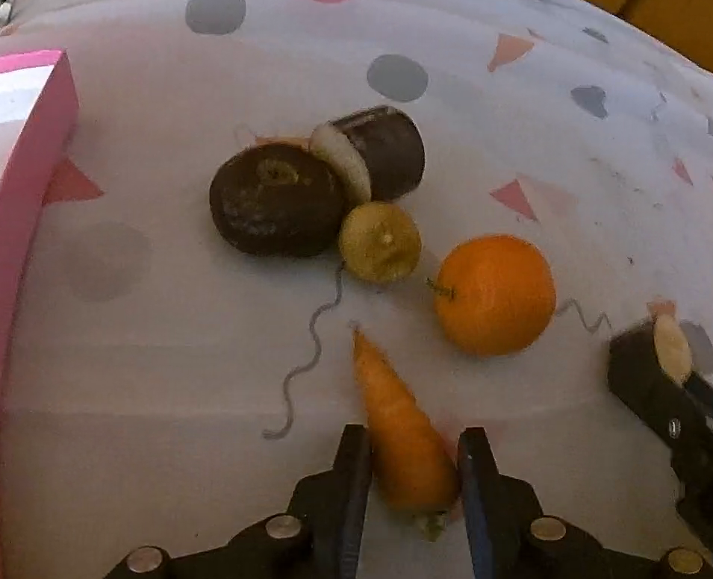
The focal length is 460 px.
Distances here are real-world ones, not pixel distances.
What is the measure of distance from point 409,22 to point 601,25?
24.6cm

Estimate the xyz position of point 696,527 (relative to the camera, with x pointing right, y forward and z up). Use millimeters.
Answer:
(84, 80, -60)

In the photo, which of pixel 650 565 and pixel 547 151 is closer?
pixel 650 565

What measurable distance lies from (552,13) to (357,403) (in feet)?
1.195

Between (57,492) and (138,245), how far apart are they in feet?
0.256

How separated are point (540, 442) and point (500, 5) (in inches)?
12.35

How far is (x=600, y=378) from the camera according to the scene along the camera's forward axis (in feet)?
0.508

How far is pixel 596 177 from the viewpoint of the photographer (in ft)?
0.718

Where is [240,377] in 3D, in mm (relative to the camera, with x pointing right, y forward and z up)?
(-32, 123, -24)

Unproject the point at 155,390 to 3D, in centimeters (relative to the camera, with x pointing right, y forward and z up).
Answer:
(-5.5, 11.5, -2.7)

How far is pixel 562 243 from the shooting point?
7.32 inches

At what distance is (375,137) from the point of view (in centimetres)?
14.2

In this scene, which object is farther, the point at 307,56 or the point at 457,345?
the point at 307,56

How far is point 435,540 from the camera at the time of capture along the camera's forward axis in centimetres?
11.0

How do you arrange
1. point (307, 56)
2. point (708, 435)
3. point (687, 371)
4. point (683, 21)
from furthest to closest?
1. point (683, 21)
2. point (307, 56)
3. point (687, 371)
4. point (708, 435)

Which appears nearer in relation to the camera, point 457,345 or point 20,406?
point 20,406

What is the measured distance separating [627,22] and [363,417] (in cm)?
46.5

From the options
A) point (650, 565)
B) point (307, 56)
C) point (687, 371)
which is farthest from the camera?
point (307, 56)

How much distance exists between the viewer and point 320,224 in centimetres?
13.8

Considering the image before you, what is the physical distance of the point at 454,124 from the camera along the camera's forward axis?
206 mm

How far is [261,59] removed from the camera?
0.637ft

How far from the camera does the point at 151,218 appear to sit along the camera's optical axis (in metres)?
0.141
